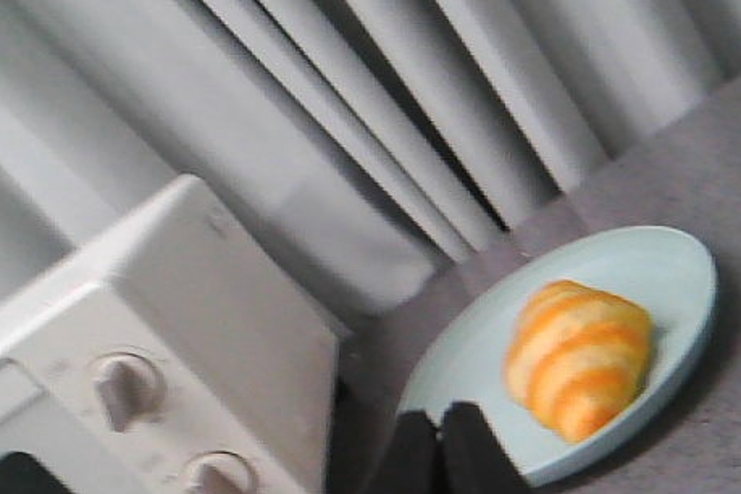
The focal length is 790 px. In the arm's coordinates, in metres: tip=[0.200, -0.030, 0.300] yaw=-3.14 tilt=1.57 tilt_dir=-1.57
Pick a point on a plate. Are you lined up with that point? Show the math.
Plate: at (672, 291)
Going straight down, the gripper lands: below the image
Offset right in the image ≈ 0.039 m
Offset up in the image ≈ 0.310 m
Image right, in the arm's axes = (cos(yaw), sin(yaw)) = (cos(-3.14), sin(-3.14)) = (-1.000, -0.002)
Image up, in the arm's axes = (-sin(yaw), cos(yaw)) = (0.002, -1.000)
Move = offset right × image right + offset up × image up = 0.039 × (-1.000, -0.002) + 0.310 × (0.002, -1.000) = (-0.038, -0.310) m
Goal = tip + move = (0.200, -0.030) + (-0.038, -0.310) = (0.162, -0.340) m
Distance to move = √((-0.038)² + (-0.310)²) = 0.312 m
Lined up (within 0.02 m)? 0.312 ≥ 0.02, so no
